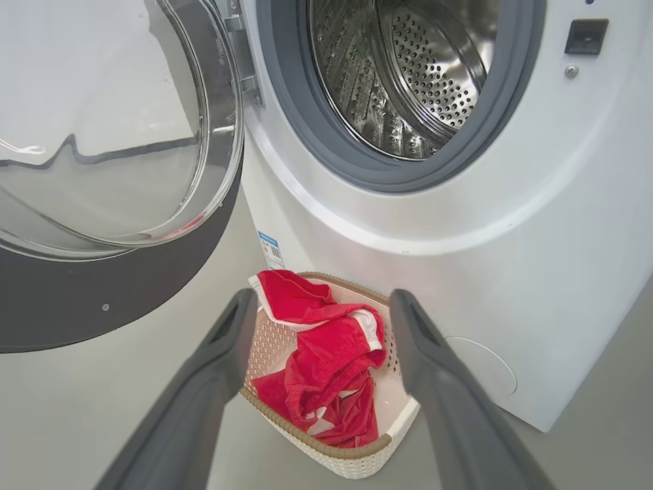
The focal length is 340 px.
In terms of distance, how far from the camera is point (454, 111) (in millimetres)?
623

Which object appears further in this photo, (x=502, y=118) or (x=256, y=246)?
(x=256, y=246)

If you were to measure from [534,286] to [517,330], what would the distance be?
0.065m

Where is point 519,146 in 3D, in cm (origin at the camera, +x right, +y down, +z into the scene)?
(16.1, -8.2, 28.2)

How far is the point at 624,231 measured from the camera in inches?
9.59

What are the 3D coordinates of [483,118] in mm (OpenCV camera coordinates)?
(134, -108, 285)

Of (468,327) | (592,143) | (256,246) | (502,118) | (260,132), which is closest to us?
(592,143)

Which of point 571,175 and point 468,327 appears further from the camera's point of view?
point 468,327

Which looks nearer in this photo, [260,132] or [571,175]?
[571,175]

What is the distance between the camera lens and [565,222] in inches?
10.61

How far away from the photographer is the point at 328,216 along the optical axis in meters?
0.492

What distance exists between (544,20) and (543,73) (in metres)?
0.035

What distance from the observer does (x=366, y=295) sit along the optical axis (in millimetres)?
491

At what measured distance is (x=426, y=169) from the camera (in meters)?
0.349

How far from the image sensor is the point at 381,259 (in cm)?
44.6

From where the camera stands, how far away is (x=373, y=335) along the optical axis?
0.453 metres

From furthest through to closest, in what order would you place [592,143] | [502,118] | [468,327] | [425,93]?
1. [425,93]
2. [468,327]
3. [502,118]
4. [592,143]

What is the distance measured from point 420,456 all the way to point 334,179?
1.237ft

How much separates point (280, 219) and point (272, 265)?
0.513 feet

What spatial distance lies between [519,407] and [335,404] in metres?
0.226

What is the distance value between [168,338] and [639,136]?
0.714 metres

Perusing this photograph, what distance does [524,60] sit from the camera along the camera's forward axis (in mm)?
246

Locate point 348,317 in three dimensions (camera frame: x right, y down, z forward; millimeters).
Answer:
(31, 103, 470)
